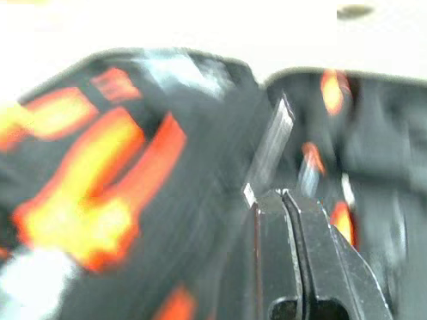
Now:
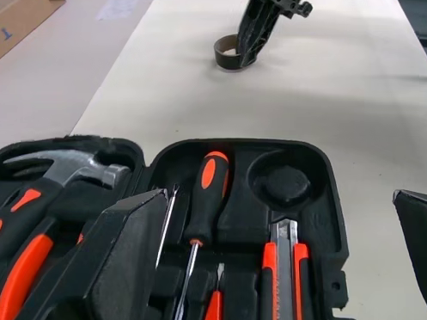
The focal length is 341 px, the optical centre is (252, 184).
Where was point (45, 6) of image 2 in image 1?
out of view
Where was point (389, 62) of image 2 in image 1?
out of view
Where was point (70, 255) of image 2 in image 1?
on the gripper
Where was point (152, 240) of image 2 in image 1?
on the gripper
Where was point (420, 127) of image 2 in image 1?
out of view
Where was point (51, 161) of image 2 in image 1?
hidden
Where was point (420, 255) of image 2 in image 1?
on the gripper
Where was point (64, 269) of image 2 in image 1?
on the gripper
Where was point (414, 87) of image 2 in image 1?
out of view
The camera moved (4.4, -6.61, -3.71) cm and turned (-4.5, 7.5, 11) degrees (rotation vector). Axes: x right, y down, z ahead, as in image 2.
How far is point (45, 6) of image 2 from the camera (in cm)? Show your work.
Same point in image 1: out of view, so can't triangulate
Depth ≈ 54.4 cm
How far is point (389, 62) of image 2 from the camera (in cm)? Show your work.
Same point in image 1: out of view, so can't triangulate
Depth ≈ 39.3 cm
